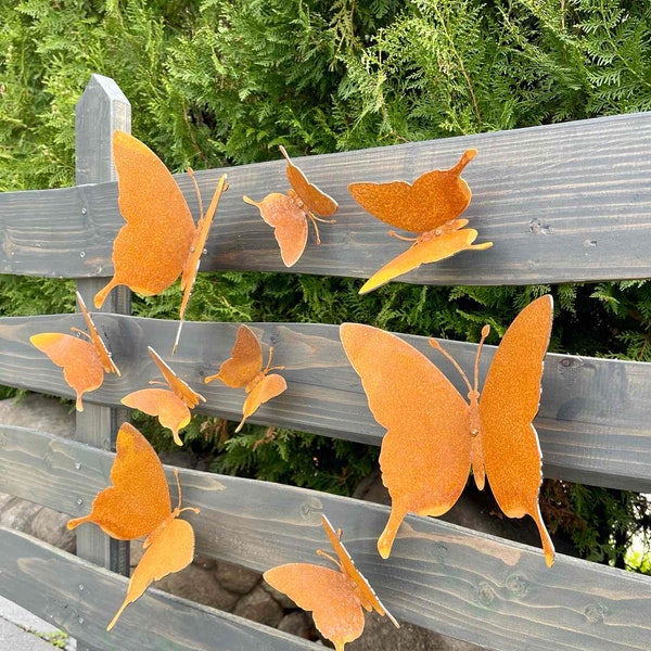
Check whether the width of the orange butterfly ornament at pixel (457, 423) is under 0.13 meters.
no
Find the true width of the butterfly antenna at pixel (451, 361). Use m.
roughly 0.004 meters
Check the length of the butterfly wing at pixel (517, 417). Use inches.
roughly 7.4 inches
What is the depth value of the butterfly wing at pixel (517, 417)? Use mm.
roughly 722 millimeters
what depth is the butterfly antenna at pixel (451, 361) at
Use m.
roughly 0.801 meters
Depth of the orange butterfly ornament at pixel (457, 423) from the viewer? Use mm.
roughly 769 millimeters
